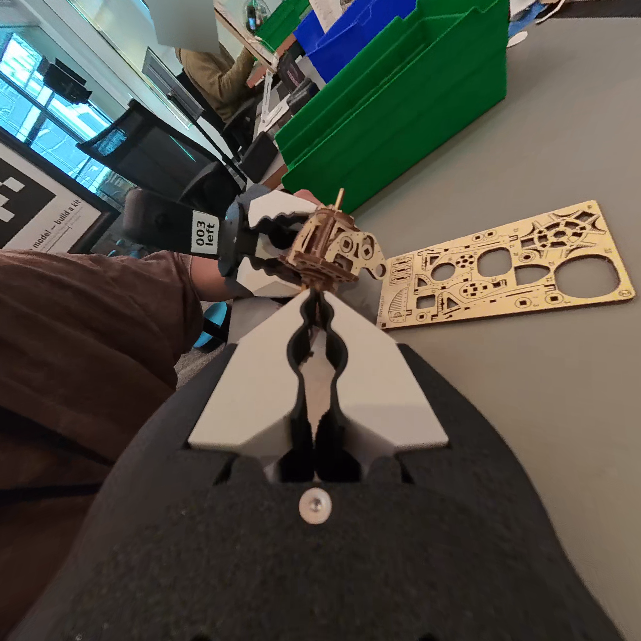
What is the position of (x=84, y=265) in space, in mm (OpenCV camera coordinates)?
(-328, -76, 374)

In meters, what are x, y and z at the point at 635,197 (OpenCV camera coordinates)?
(0.221, -0.086, 0.188)

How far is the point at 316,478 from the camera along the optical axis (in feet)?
0.703

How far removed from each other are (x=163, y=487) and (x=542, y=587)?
2.69 inches

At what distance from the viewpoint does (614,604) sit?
0.115 m

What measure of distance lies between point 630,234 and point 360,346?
220 millimetres

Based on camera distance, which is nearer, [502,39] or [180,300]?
[502,39]

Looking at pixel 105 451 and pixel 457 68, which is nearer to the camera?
pixel 457 68

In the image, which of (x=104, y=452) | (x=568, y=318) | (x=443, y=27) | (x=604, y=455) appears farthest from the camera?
(x=443, y=27)

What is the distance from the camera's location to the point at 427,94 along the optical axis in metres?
0.299

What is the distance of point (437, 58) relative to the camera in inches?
10.89

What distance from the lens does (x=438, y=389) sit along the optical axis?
0.257 ft

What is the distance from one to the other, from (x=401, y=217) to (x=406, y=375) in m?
0.289

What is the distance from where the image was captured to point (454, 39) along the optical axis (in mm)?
268

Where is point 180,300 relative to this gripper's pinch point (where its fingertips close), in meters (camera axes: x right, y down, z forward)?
(-0.238, -0.018, 0.306)

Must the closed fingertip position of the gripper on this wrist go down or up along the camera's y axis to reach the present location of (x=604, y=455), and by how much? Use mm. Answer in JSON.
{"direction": "down", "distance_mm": 84}

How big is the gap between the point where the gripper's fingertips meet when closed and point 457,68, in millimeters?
323

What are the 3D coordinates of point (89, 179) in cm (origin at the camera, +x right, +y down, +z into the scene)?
(-325.1, -198.2, 378.7)

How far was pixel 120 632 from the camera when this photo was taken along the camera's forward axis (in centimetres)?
3.7

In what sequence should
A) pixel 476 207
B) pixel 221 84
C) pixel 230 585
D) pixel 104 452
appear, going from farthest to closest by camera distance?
pixel 221 84 → pixel 104 452 → pixel 476 207 → pixel 230 585

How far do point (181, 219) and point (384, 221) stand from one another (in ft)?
0.756

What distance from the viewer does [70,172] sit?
375.2 centimetres

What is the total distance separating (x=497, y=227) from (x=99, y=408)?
0.484 meters

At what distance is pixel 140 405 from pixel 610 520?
0.468 meters

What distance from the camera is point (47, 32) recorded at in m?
3.169

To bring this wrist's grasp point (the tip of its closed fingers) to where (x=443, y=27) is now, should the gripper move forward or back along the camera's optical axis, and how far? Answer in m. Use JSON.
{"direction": "forward", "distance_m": 0.212}

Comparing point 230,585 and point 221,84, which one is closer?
point 230,585
